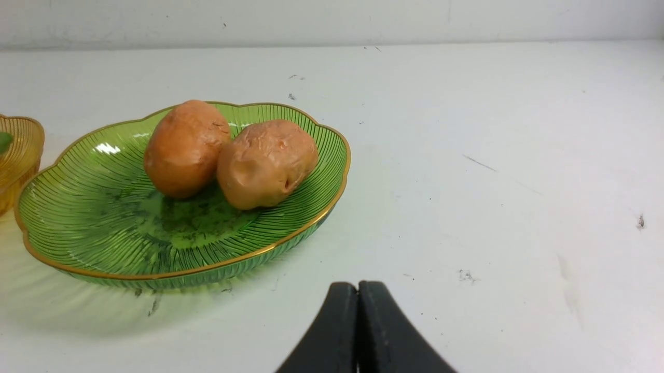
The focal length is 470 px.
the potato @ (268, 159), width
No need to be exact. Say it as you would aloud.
Nine centimetres.
